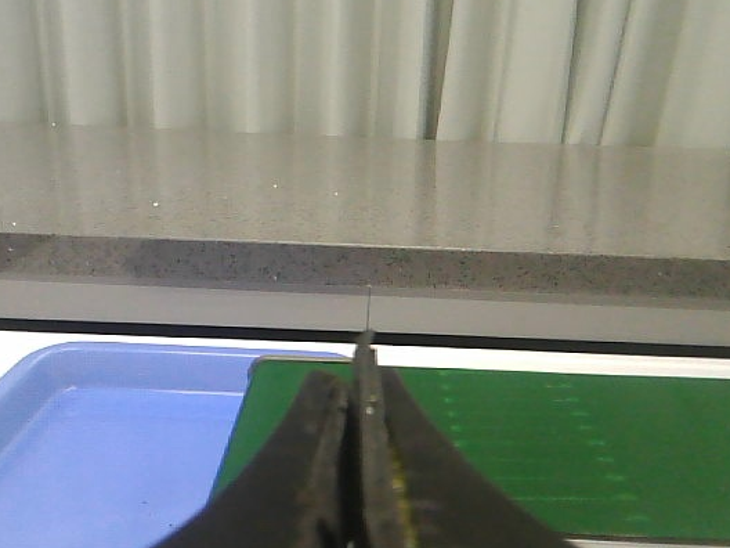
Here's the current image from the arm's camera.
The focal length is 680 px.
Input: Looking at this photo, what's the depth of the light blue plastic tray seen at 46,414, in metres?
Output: It's roughly 0.475 m from the lens.
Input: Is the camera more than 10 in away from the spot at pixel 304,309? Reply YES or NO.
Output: YES
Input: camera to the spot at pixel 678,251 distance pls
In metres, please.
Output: Its depth is about 0.593 m.
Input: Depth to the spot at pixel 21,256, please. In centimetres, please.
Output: I'd estimate 57.7 cm.
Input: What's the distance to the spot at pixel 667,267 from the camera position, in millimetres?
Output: Depth: 583 mm.
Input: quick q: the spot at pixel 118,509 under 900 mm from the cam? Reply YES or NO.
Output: YES
